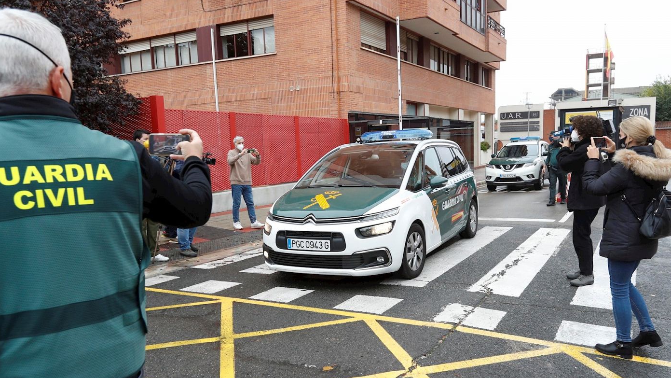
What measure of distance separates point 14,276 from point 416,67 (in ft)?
70.6

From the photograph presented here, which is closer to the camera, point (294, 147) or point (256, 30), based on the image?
point (294, 147)

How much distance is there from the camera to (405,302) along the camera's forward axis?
5.15 m

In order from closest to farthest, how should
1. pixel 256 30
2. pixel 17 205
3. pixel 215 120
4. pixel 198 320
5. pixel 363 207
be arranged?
pixel 17 205 → pixel 198 320 → pixel 363 207 → pixel 215 120 → pixel 256 30

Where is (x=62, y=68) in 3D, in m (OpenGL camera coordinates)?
(-0.84, 0.37, -1.49)

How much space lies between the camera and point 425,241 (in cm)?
637

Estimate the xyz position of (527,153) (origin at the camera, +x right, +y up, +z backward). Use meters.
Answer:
(7.10, 1.32, -18.12)

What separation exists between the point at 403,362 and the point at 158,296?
3347 mm

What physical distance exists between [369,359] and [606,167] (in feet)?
12.5

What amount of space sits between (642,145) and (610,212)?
57 centimetres

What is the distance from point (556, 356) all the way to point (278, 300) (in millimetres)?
2843

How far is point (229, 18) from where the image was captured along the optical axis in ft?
60.3

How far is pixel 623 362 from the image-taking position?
3688 millimetres

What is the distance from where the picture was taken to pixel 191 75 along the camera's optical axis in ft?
64.7

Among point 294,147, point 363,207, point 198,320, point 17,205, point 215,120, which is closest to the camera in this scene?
point 17,205

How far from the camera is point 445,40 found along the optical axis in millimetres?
23656

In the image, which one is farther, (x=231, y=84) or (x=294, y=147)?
(x=231, y=84)

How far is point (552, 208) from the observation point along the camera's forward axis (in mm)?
12506

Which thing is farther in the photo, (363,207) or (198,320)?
(363,207)

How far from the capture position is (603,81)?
2319 inches

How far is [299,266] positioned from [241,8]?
1493 centimetres

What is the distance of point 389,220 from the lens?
563 cm

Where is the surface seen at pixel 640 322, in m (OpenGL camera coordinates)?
(2.42, -1.06, -3.86)
